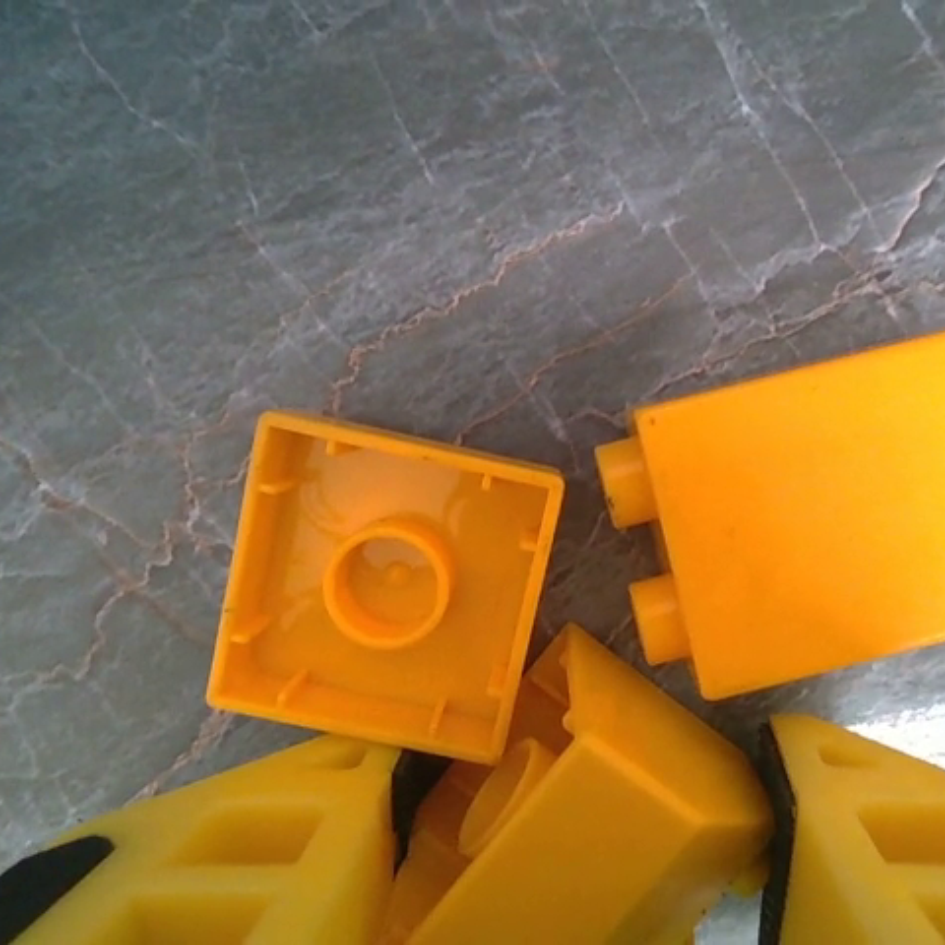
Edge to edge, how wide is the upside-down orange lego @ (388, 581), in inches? 1.2 in or so.
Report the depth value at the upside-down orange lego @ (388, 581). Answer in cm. 8.1 cm or so.
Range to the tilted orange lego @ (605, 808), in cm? Looks like 6.4 cm.
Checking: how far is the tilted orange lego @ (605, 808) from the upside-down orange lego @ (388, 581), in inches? Around 1.3 in, point to point.
